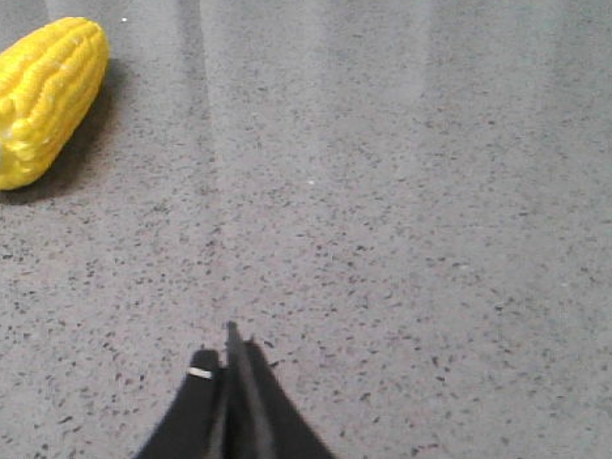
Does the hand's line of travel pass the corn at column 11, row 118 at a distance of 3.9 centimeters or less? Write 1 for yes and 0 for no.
0
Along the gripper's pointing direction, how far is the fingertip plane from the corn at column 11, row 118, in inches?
6.5
